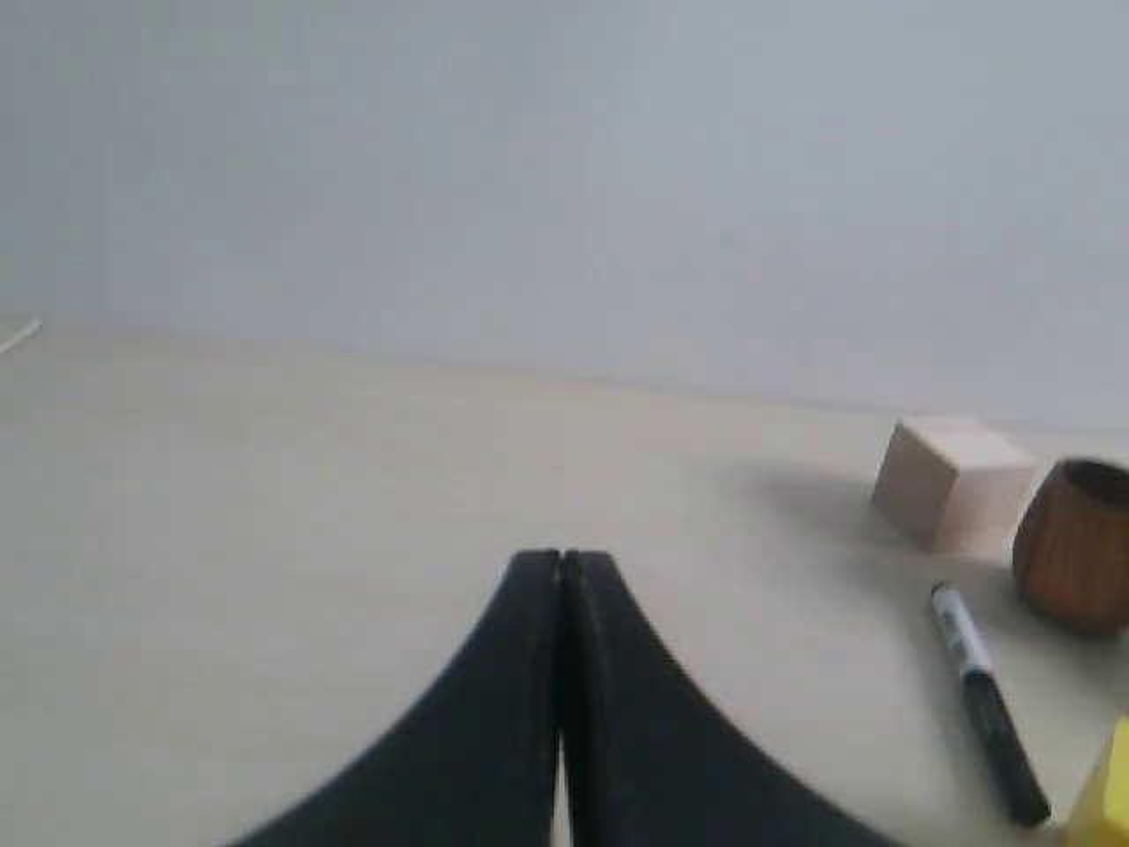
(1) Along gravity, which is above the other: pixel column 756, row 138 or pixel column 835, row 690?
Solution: pixel column 756, row 138
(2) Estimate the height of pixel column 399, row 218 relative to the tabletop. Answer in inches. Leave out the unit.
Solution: 5
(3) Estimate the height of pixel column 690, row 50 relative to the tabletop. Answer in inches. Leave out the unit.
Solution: 10
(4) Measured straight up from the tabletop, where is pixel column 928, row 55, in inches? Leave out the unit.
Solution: 11
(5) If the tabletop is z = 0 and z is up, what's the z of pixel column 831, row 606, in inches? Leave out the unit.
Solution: 0
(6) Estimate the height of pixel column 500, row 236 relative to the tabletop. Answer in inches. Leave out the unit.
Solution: 4
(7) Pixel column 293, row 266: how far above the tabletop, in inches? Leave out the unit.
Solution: 3
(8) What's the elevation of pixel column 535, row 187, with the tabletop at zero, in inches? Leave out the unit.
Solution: 6
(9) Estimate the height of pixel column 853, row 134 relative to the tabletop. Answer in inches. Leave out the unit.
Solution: 8
